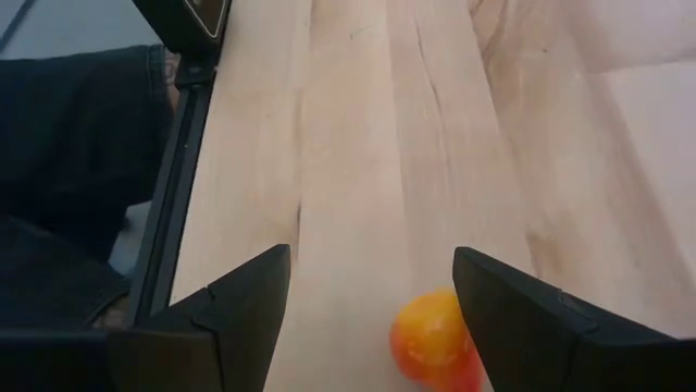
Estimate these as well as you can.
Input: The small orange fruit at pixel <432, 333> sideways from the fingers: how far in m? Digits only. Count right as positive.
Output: +0.016
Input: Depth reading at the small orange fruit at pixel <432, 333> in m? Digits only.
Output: 0.106
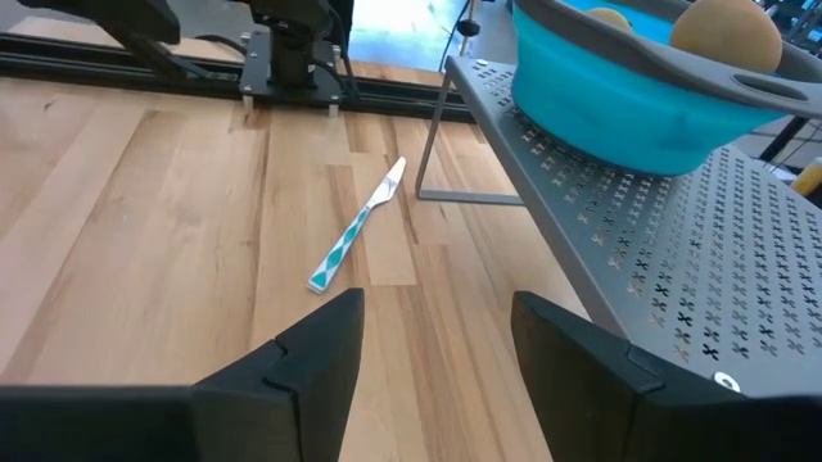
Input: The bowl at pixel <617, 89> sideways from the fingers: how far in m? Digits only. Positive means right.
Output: +0.096
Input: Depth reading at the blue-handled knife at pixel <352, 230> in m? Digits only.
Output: 0.392
